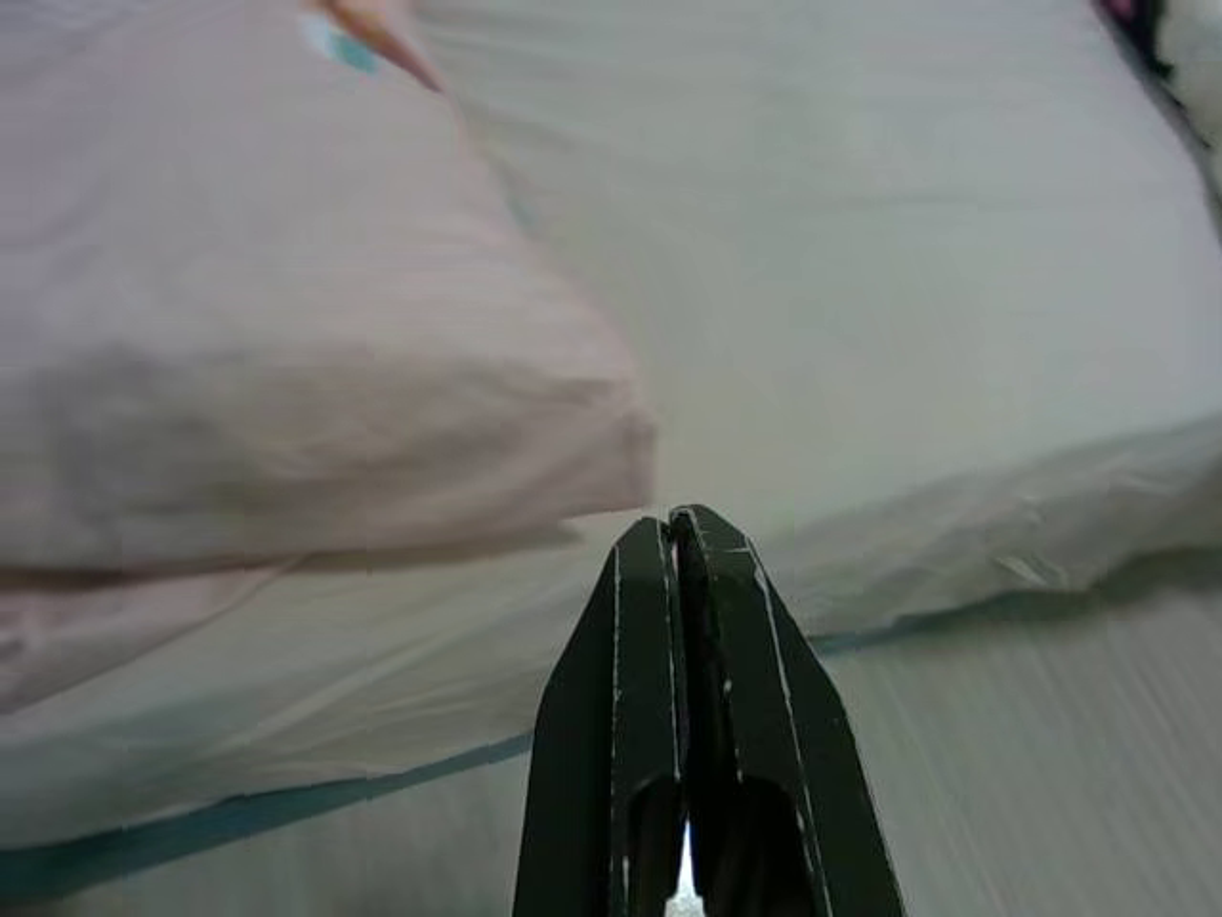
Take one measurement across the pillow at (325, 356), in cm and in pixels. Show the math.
Actual size ≈ 20.6 cm
Edge pixels: (325, 56), (325, 549)
Size in pixels = 549 - 56 = 493 px
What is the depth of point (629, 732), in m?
0.068
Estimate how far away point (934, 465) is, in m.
0.436
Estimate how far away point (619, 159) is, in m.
0.478
